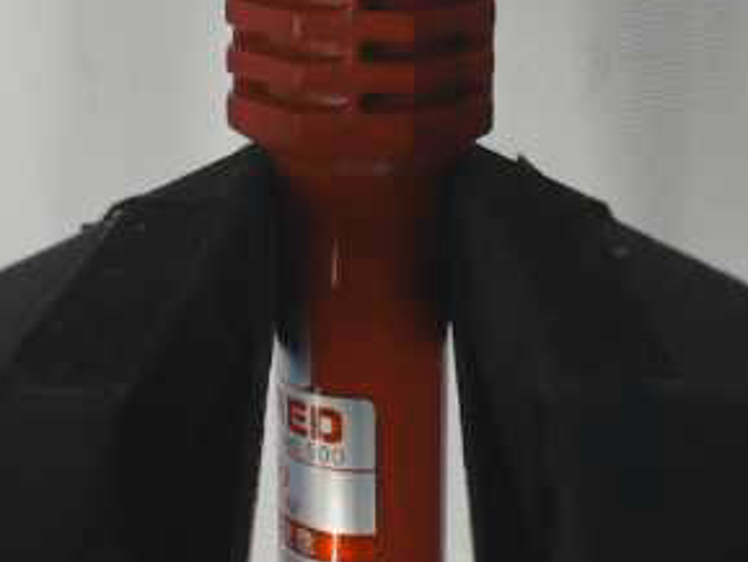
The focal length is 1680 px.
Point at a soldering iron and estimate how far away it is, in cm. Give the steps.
Position in the image: (358, 249)
Edge pixels: (229, 77), (493, 77)
Apparent size = 493 - 229 = 264 px
Actual size ≈ 2.4 cm
Depth = focal length * actual size / apparent size = 1680 * 2.4 / 264 = 15.3 cm
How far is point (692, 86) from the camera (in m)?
0.22
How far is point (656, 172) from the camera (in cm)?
22.8
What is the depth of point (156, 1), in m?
0.21
